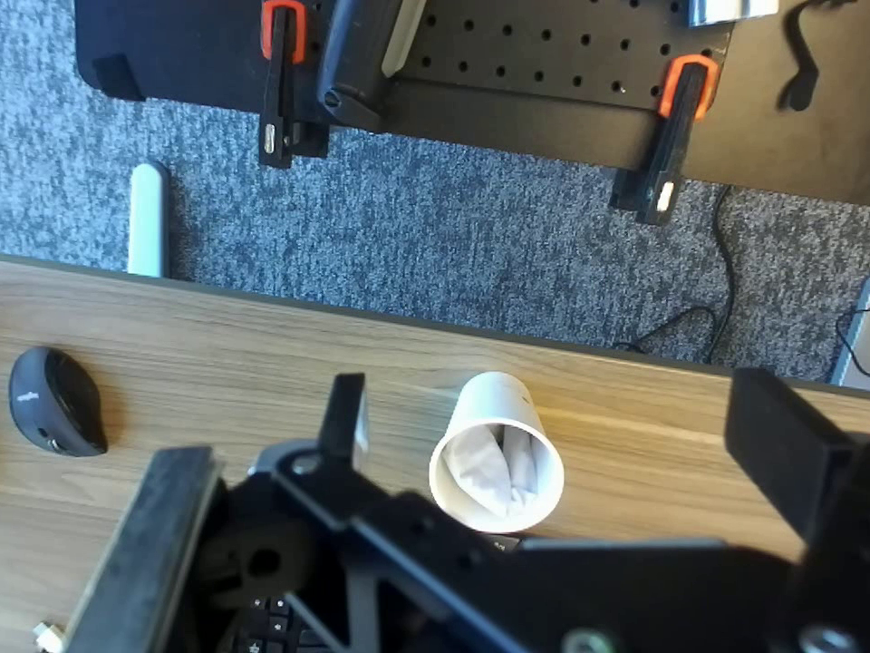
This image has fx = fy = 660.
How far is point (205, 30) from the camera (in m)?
0.466
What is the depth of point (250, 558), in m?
0.111
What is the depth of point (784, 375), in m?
1.239
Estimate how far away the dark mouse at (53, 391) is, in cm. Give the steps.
Actual span ≈ 9.1 cm
Opposite edges: (47, 347), (62, 453)
Span in pixels = √((62 − 47)² + (453 − 347)²) = 107 px
Distance = focal length × actual span ÷ span in pixels = 660 × 9.1 ÷ 107 = 56.1 cm
